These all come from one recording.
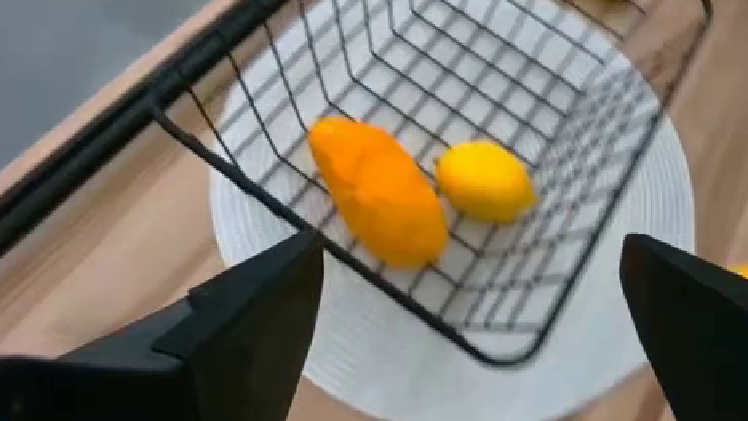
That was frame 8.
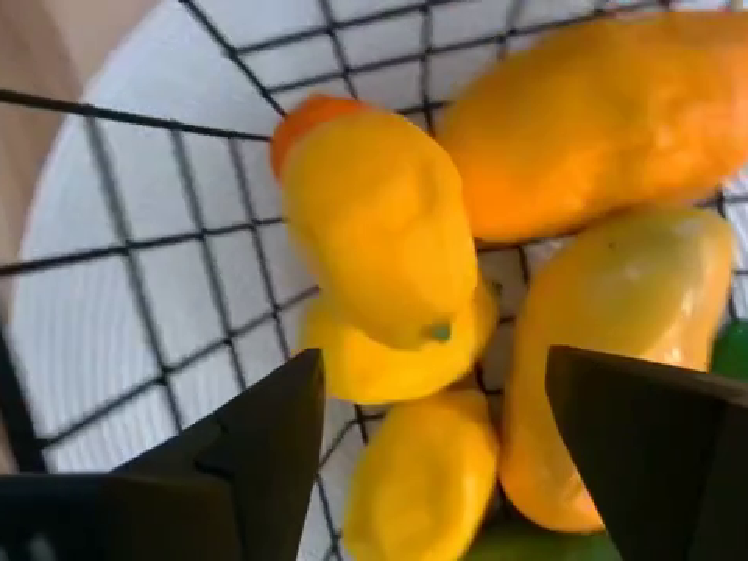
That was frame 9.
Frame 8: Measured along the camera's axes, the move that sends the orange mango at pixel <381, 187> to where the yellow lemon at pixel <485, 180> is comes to 6.6 centimetres right, 0.4 centimetres up and 2.2 centimetres forward.
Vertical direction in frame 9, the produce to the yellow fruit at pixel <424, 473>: down.
